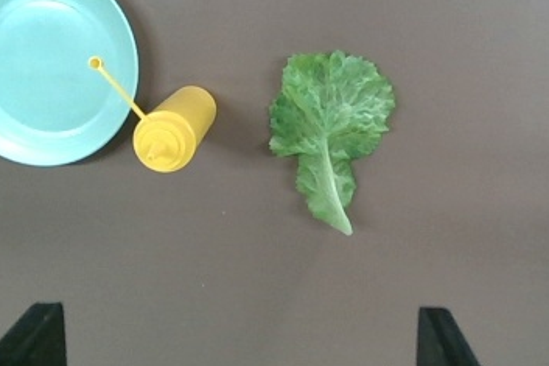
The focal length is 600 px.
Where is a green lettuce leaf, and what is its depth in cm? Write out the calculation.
Pixel: (330, 114)
Endpoints: (303, 192), (350, 57)
Size in pixels = √((350 − 303)² + (192 − 57)²) = 143 px
Physical size ≈ 13.7 cm
Distance = focal length × physical size / size in pixels = 600 × 13.7 / 143 = 57.5 cm
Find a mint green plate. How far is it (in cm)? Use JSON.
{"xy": [22, 28], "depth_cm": 58.3}
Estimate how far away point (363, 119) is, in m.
0.569
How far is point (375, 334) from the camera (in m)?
0.621
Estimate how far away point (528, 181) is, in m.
0.586
